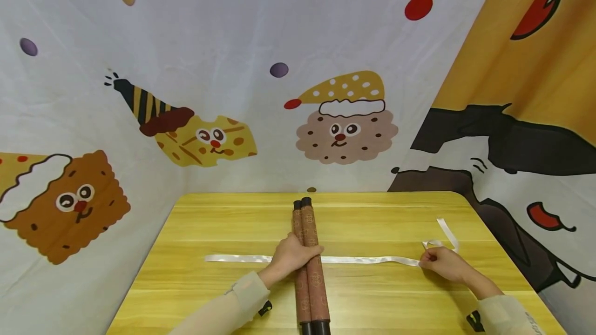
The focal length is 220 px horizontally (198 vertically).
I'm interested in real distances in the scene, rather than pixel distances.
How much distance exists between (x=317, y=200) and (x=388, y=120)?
1.269ft

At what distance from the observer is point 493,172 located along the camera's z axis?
2.134ft

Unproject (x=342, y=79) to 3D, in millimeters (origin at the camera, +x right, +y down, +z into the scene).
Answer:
(101, -213, 475)

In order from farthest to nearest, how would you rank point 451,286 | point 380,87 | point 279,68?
point 451,286, point 380,87, point 279,68

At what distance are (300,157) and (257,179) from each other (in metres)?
0.184

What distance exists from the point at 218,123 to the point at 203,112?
0.149 feet

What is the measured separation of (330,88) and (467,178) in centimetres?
61.2

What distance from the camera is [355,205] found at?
0.754 meters

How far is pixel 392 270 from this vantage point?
0.578 meters

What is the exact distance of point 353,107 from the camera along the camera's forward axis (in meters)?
0.529

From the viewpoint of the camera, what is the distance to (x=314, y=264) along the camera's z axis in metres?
0.509

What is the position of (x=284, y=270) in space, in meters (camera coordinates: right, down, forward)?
(-0.025, 0.237, 0.454)

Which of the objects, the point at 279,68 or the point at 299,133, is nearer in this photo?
the point at 279,68

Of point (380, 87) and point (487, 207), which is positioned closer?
point (380, 87)

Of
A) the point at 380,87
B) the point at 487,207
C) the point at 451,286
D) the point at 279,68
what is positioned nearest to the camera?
the point at 279,68

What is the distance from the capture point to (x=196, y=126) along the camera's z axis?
562 millimetres

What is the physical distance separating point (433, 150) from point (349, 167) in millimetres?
245

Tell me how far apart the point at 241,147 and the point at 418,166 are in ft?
1.802

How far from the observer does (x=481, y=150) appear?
0.670 meters

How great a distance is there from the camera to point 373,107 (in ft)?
1.745

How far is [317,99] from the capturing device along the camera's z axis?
1.668 feet

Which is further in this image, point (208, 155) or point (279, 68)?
point (208, 155)

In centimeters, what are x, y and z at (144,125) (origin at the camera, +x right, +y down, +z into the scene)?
(-37.7, -11.5, 54.2)
